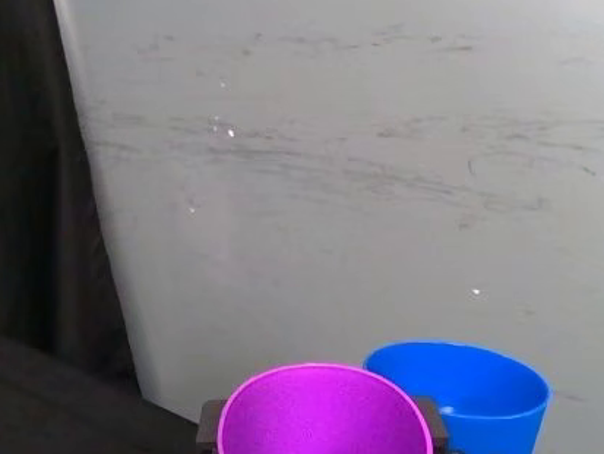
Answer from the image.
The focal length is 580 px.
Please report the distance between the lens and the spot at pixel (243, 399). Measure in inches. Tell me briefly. That's 6.2 in.
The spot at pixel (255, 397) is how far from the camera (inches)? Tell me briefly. About 6.3 in from the camera.
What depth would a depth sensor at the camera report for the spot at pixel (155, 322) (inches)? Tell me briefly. Close to 37.2 in.
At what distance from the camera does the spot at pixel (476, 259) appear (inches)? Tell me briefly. The camera is 23.0 in from the spot at pixel (476, 259).
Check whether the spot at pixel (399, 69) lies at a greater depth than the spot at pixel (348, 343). No.
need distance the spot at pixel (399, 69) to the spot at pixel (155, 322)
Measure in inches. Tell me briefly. About 23.4 in.
